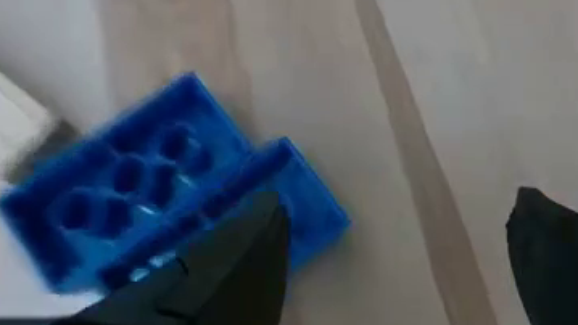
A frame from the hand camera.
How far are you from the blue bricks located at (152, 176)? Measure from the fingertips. 7.4 centimetres
